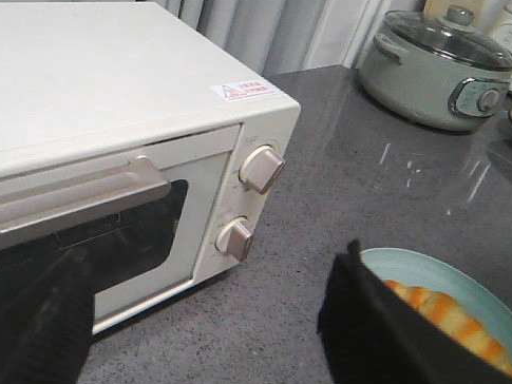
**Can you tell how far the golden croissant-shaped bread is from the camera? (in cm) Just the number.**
47.2

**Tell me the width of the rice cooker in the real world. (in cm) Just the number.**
23.9

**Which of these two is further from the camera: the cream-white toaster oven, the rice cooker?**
rice cooker

